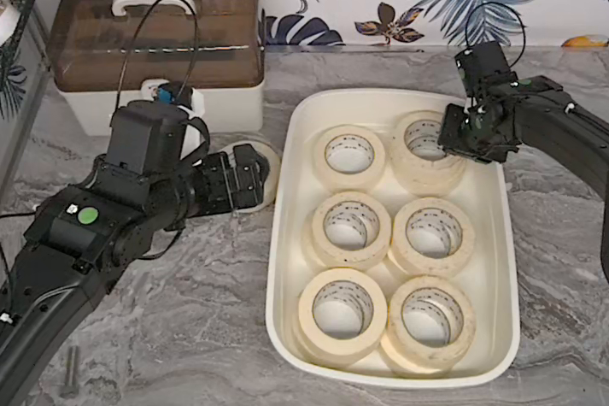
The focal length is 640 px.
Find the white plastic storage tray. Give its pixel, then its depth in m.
(388, 265), 0.932 m
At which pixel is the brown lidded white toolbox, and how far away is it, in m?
(210, 40), 0.934 m
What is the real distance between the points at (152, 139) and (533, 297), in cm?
63.4
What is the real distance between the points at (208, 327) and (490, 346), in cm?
38.8
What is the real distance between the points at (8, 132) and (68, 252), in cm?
75.2
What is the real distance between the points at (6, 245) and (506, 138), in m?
0.750
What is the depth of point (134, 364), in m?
0.863
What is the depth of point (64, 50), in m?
0.965
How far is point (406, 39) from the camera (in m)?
1.255
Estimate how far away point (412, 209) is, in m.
0.930
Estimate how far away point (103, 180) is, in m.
0.565
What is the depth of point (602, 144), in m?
0.622
